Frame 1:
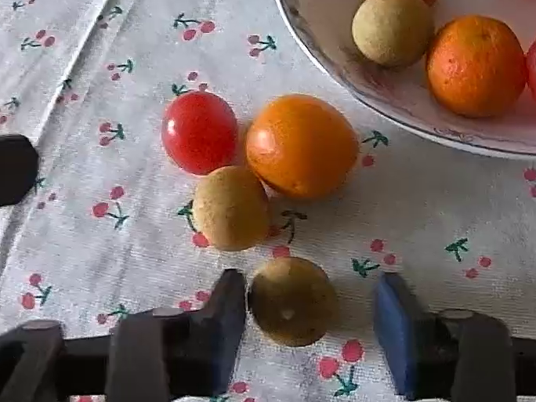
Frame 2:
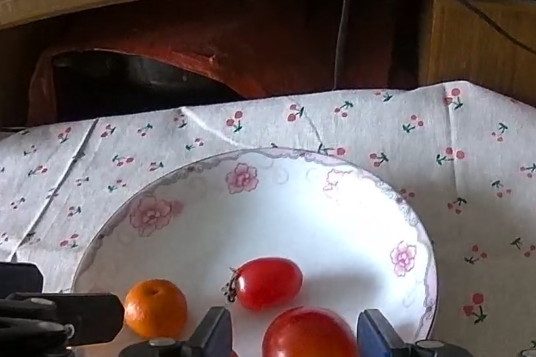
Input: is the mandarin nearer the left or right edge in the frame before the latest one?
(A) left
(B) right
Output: B
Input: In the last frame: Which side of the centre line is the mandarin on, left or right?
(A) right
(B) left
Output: B
